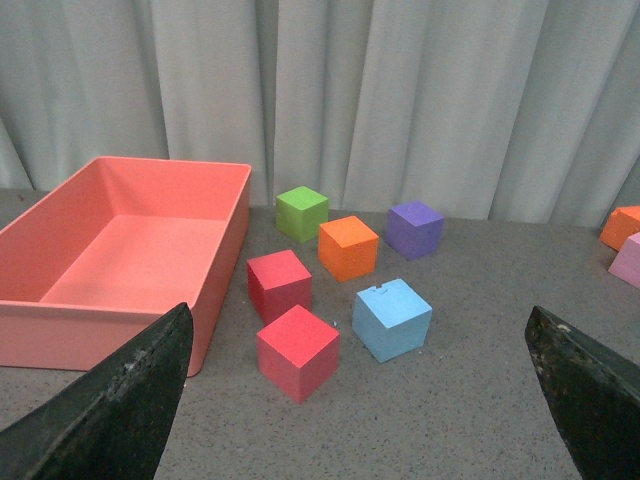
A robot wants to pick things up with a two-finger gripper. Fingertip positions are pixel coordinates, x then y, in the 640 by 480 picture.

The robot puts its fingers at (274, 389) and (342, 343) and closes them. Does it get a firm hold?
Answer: Yes

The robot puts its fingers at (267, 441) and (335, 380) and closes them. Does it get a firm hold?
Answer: No

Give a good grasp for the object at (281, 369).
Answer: [[255, 348], [342, 359]]

